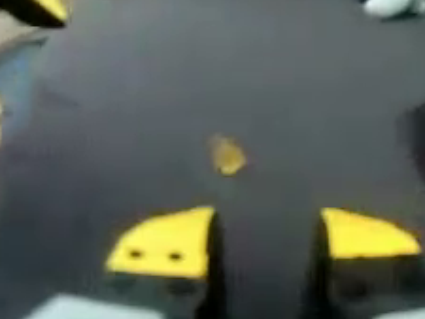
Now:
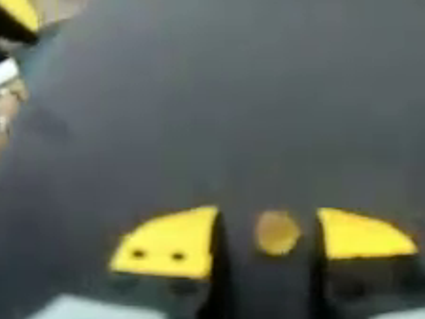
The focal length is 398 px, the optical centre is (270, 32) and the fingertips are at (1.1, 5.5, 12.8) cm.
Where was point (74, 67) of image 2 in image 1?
[63, 73]
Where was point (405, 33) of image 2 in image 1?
[342, 42]
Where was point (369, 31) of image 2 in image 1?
[312, 40]
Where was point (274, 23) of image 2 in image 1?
[233, 33]
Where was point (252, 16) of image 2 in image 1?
[216, 29]
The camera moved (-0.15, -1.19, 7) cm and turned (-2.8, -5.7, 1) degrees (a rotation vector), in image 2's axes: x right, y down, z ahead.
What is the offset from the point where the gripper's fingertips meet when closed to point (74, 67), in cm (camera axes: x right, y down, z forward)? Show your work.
Match in image 1: (63, 73)
Lens distortion: too large to triangulate
Estimated depth ≈ 25.3 cm
Right of the camera ≈ -13.7 cm
Down from the camera ≈ 2.4 cm
Offset = (right, down, depth) - fingertips = (-13.7, 2.4, 25.3) - (1.1, 5.5, 12.8) = (-14.8, -3.1, 12.5) cm
If I closed now, would that point be between the fingertips? no
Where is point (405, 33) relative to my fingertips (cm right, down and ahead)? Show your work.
Match in image 1: (342, 42)
Lens distortion: too large to triangulate
Estimated depth ≈ 34.3 cm
Right of the camera ≈ 12.1 cm
Down from the camera ≈ 0.0 cm
Offset = (right, down, depth) - fingertips = (12.1, 0.0, 34.3) - (1.1, 5.5, 12.8) = (11.0, -5.5, 21.5) cm
If I closed now, would that point be between the fingertips? no
